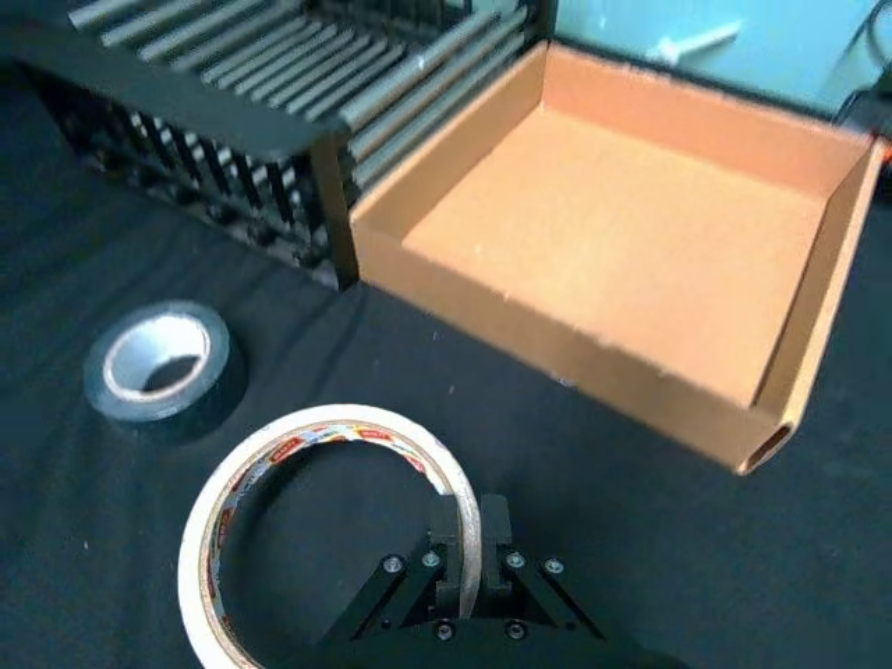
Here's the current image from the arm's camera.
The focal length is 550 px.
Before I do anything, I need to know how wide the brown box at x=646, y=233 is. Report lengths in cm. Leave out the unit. 20.2
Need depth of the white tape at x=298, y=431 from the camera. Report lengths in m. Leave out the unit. 0.197
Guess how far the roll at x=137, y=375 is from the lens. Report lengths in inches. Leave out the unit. 9.4
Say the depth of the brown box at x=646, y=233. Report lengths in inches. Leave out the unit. 11.9
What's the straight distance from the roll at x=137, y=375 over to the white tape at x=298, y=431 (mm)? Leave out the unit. 95
